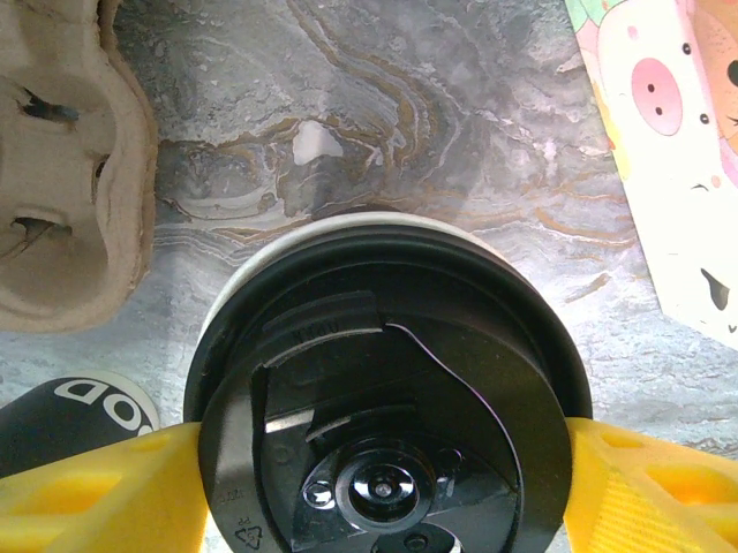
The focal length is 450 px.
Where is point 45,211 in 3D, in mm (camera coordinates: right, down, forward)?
(-135, -27, 183)

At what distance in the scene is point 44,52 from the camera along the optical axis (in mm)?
139

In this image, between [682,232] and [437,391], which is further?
[682,232]

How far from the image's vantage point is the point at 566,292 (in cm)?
22.3

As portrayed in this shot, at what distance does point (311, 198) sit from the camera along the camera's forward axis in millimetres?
204

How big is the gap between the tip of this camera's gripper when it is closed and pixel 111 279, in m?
0.118

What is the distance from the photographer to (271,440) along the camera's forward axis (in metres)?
0.080

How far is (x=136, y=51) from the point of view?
183 mm

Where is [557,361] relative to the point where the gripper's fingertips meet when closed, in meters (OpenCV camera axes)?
(0.037, -0.018, 0.001)

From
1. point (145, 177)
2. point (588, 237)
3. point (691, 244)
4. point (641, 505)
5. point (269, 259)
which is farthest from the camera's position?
point (588, 237)

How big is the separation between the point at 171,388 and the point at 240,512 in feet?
0.540

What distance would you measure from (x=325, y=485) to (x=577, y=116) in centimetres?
18.8

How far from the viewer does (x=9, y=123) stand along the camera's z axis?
0.175 m

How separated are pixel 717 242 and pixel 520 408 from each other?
0.438 ft

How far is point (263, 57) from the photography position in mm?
186

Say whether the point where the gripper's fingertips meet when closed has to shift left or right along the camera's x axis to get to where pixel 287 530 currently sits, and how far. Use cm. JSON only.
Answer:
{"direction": "left", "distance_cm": 1.8}

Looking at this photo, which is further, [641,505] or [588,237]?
[588,237]

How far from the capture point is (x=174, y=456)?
0.252 ft

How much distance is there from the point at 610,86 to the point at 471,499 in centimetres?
17.2

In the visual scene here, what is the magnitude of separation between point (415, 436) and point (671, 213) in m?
0.164

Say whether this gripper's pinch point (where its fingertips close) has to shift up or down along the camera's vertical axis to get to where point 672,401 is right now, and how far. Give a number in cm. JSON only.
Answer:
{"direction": "down", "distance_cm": 3.3}

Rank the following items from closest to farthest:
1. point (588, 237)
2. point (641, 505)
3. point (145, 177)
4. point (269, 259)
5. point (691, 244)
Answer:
point (641, 505)
point (269, 259)
point (145, 177)
point (691, 244)
point (588, 237)

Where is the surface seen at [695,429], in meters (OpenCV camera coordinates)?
(0.180, 0.085, 0.250)

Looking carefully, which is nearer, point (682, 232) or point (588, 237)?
point (682, 232)

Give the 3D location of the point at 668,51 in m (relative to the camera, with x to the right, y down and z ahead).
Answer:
(0.093, -0.071, 0.141)

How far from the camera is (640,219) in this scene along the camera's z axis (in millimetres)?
208
